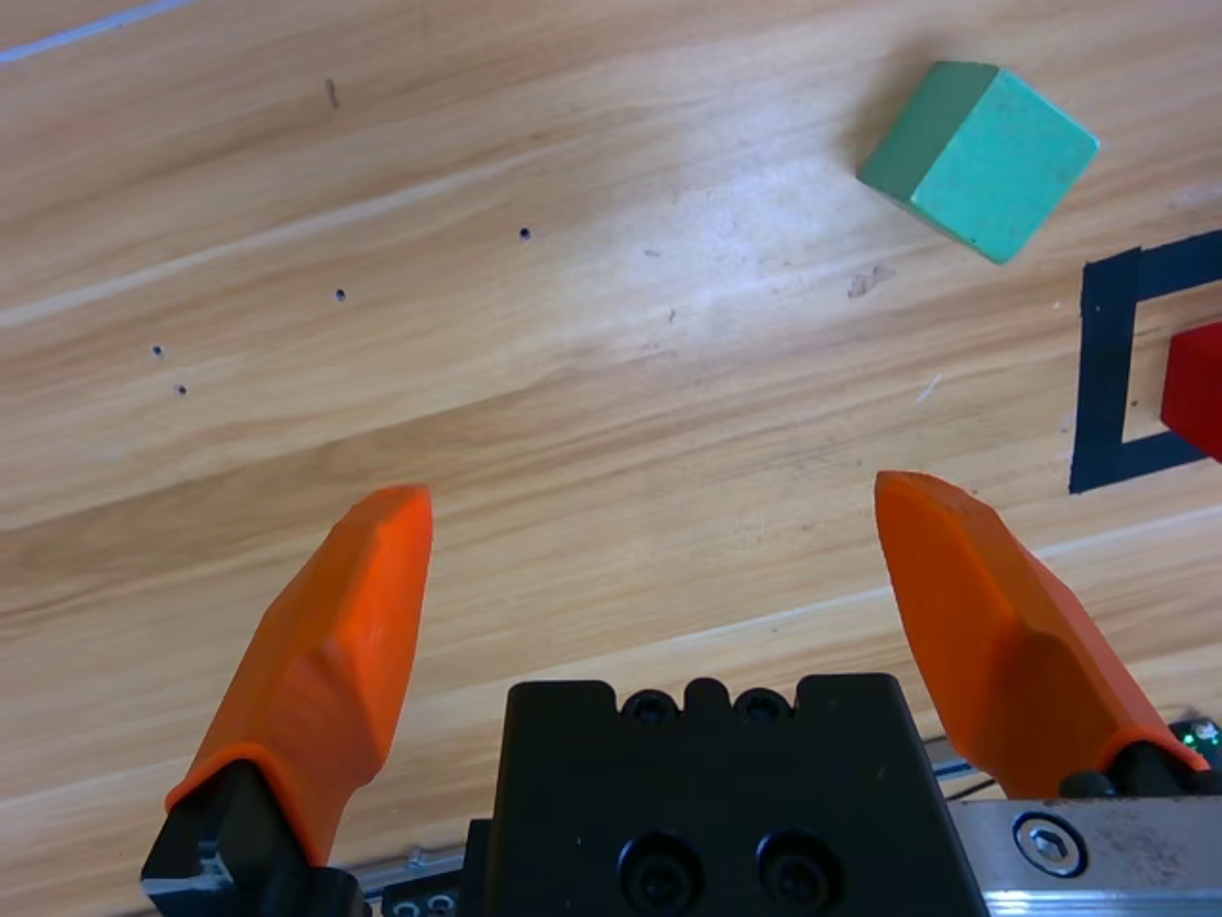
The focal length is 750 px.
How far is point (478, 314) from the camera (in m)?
0.264
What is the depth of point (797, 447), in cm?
30.0
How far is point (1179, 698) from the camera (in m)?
0.393
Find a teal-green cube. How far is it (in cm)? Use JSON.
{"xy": [978, 157], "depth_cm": 20.7}
